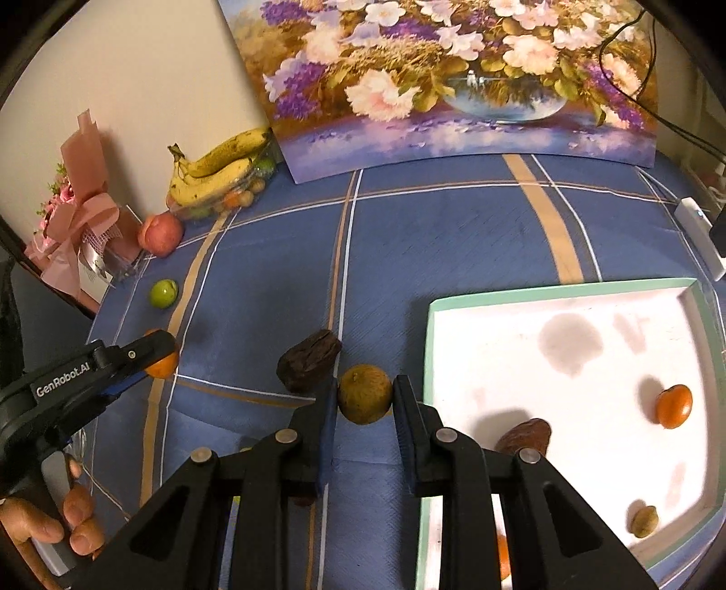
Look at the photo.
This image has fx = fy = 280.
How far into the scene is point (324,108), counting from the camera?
Roughly 277 mm from the viewpoint.
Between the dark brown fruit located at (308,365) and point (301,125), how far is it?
Approximately 300 mm.
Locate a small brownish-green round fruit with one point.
(365,394)
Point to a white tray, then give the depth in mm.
(429,363), 169 mm
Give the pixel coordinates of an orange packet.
There isn't an orange packet in this view.
